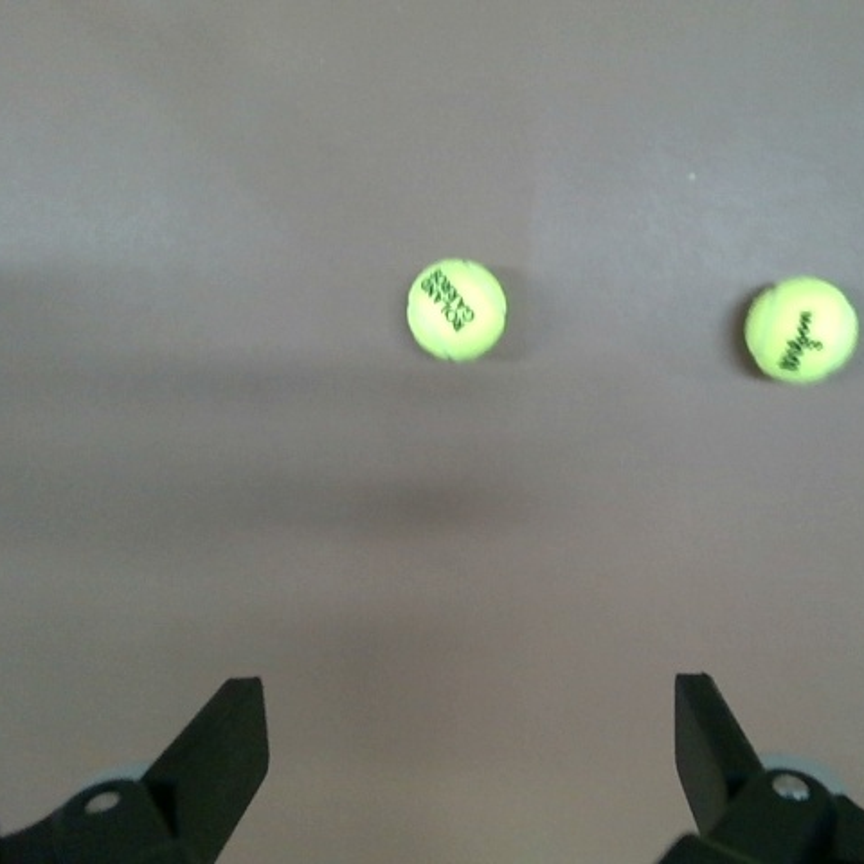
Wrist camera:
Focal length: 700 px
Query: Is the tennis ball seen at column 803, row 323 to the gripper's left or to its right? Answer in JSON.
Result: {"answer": "right"}
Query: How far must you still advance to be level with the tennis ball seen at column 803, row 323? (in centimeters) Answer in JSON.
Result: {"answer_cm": 28.3}
